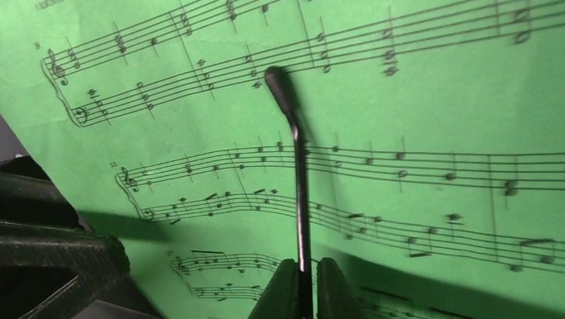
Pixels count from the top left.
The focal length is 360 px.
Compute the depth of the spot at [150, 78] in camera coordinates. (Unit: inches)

3.8 in

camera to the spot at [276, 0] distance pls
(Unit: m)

0.068 m

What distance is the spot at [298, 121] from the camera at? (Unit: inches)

3.1 in

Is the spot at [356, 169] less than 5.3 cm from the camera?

no

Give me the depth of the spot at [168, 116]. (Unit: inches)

3.9 in

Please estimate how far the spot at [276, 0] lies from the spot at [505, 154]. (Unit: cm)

5.0 cm

